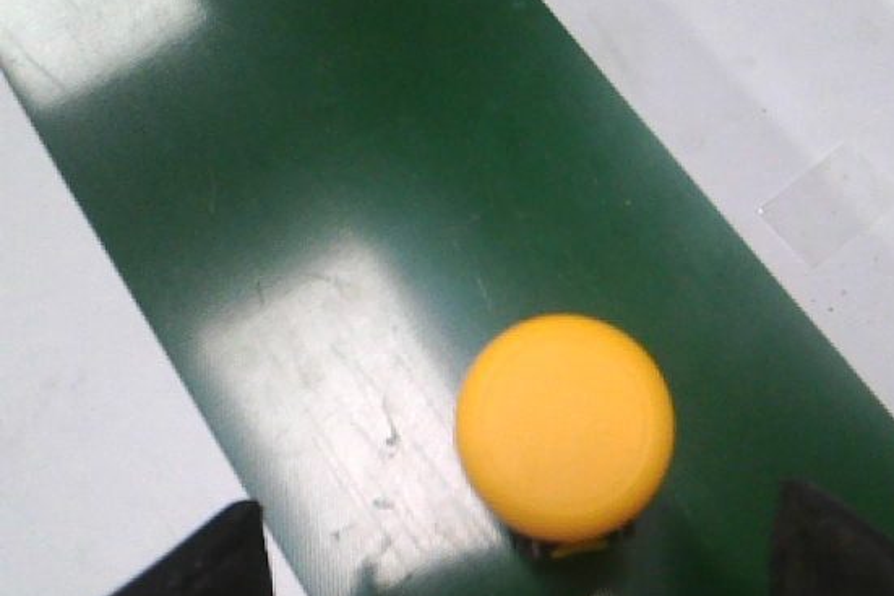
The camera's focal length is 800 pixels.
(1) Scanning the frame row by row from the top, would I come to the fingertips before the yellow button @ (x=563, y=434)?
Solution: No.
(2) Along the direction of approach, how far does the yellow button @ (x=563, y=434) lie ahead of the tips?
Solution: That'd be 2.1cm.
